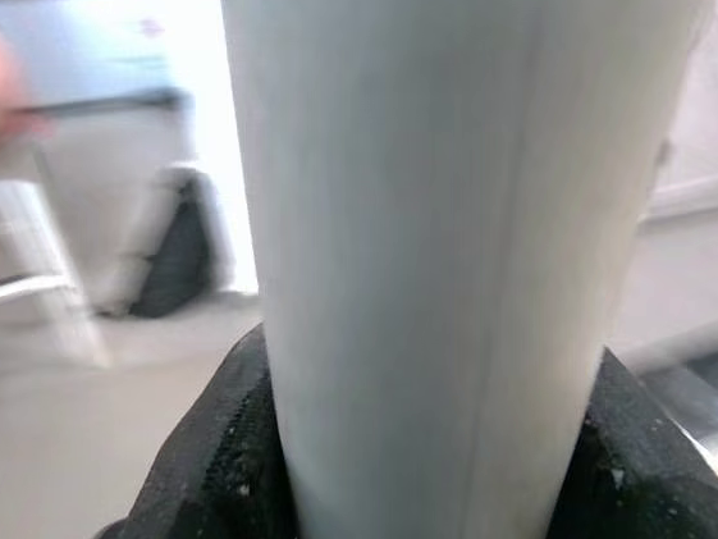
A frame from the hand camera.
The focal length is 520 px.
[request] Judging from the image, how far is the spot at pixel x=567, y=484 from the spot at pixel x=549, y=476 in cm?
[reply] 0.5cm
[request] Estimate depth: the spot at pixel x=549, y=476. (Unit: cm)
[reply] 6.0cm
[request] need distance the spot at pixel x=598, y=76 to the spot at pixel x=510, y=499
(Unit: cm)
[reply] 4.7cm
